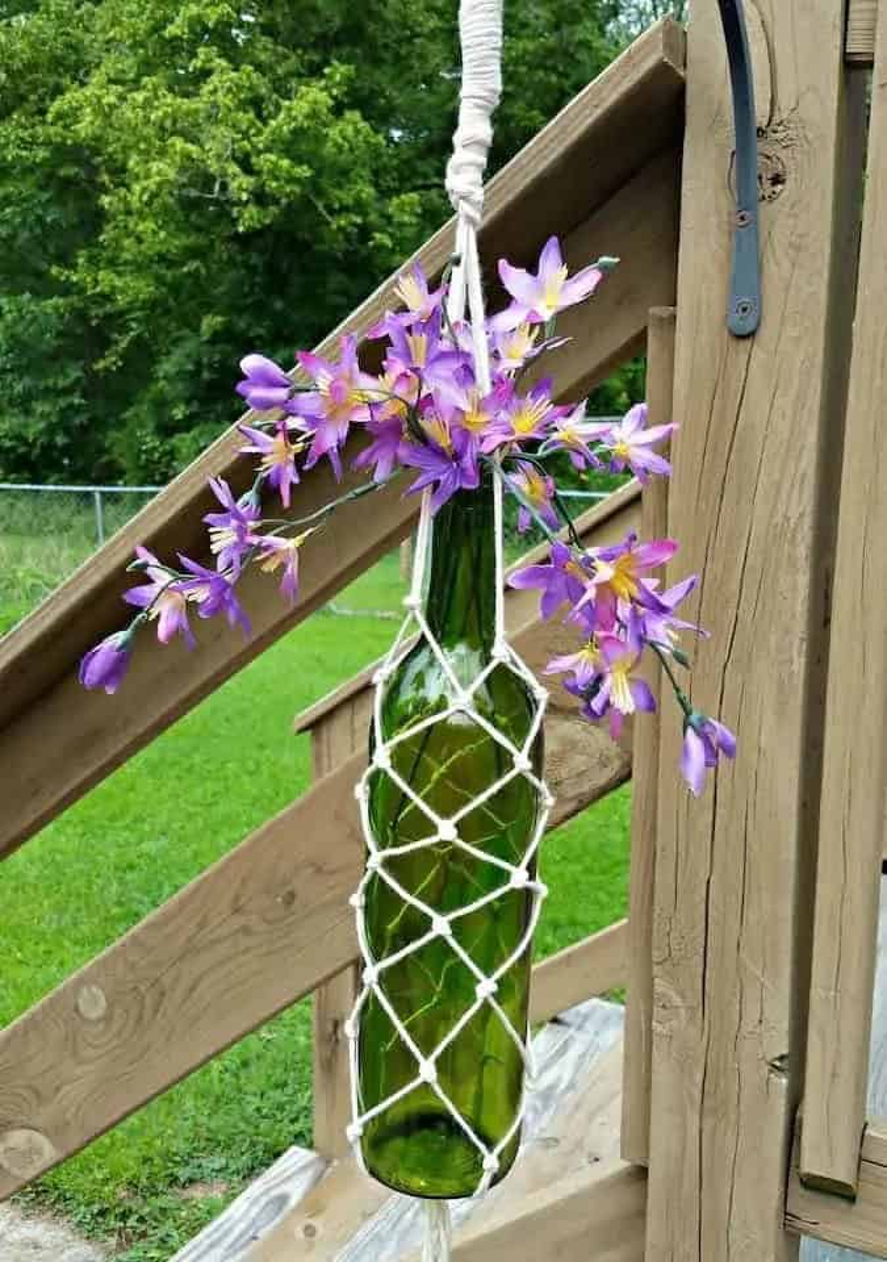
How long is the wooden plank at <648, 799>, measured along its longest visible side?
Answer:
44.3 cm
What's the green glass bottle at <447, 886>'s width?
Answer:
7.1 cm
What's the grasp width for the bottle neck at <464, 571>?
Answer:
2.7 cm
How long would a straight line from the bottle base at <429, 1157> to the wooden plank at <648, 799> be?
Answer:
23.1 cm
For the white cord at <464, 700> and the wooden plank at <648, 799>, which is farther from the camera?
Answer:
The wooden plank
